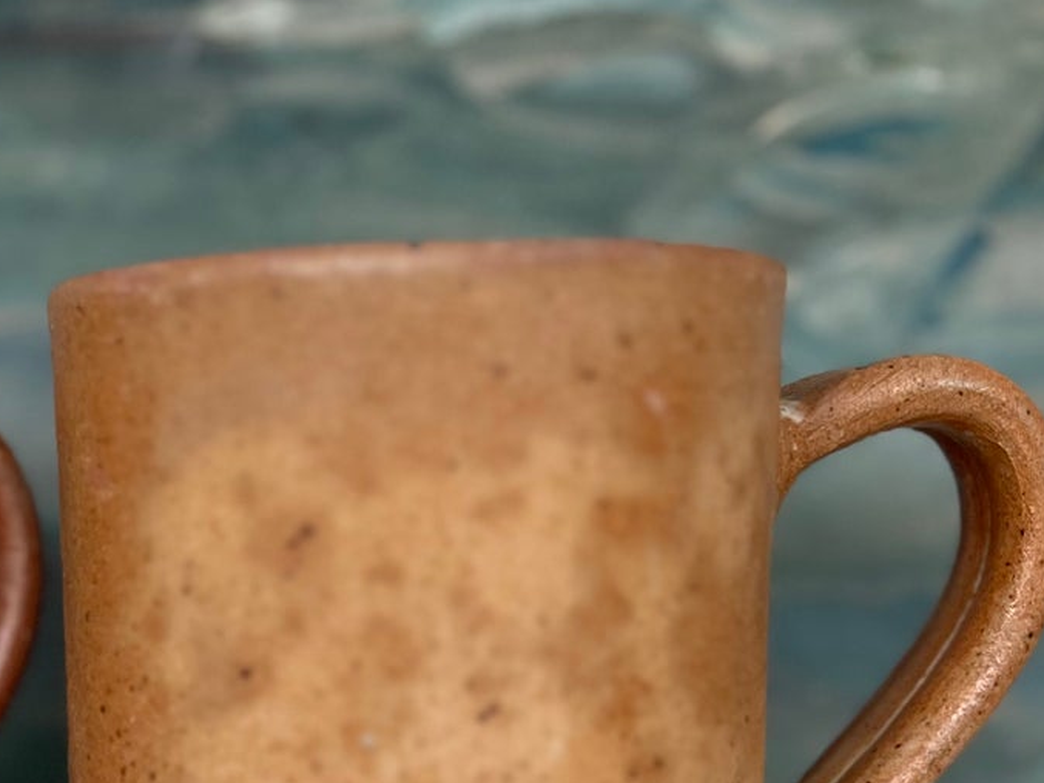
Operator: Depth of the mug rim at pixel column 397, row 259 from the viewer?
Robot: 34.2 centimetres
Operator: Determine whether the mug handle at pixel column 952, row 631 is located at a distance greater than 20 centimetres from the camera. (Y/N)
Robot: Y
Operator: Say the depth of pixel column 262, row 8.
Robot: 44.9 centimetres
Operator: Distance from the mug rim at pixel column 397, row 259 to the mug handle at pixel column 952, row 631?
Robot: 9.0 centimetres
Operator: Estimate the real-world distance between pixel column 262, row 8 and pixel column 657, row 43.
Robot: 5.2 centimetres
